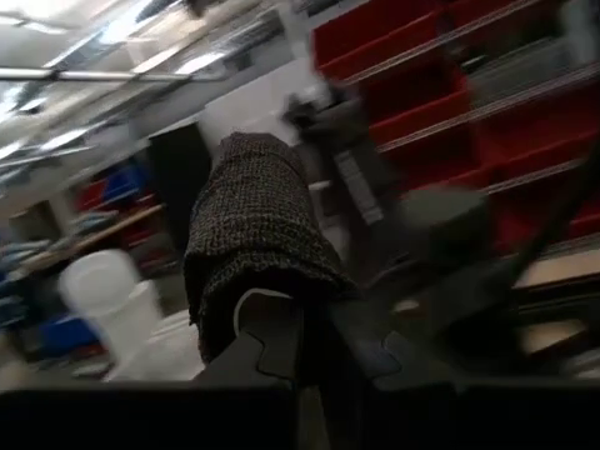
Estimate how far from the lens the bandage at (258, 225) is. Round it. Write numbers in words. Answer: Eleven centimetres.
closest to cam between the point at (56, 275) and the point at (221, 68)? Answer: The point at (56, 275).
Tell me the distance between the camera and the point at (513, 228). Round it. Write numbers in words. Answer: One hundred eighty-one centimetres.
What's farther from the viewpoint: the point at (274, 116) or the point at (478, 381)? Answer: The point at (274, 116).
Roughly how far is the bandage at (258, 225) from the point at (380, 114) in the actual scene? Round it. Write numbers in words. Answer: One hundred ninety-two centimetres.
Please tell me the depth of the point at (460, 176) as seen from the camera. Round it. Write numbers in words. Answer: One hundred seventy-nine centimetres.
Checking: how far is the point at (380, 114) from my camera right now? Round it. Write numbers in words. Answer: One hundred ninety-two centimetres.
